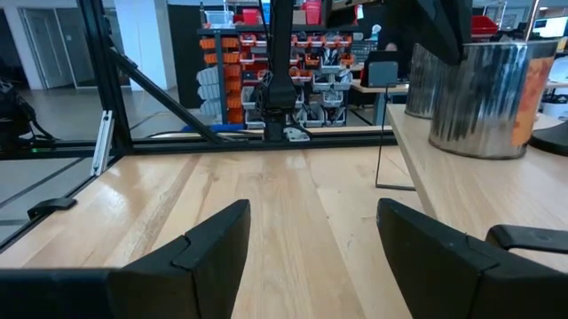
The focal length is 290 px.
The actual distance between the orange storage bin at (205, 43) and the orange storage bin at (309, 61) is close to 88.9 centimeters.
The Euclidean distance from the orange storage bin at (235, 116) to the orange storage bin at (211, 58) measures 52.6 centimeters.
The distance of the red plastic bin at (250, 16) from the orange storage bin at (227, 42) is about 29.1 centimeters.
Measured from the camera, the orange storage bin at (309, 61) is 211.9 centimeters away.
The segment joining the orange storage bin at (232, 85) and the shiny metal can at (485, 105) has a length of 241.1 centimeters.
